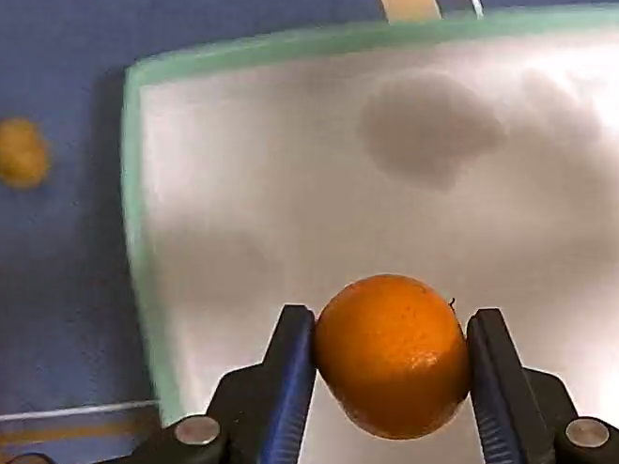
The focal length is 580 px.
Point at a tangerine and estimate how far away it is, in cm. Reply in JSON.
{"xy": [387, 341], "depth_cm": 10.0}
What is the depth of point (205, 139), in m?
0.213
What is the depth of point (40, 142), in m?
0.187
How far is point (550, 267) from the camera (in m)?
0.220
